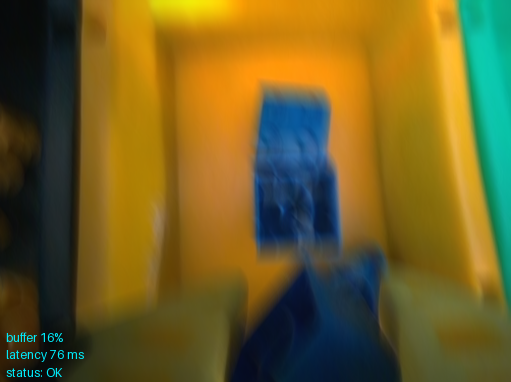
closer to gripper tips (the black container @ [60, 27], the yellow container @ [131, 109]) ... The yellow container.
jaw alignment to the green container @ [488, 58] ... Right 5.8 cm, then up 4.1 cm.
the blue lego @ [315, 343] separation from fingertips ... 2.3 cm.
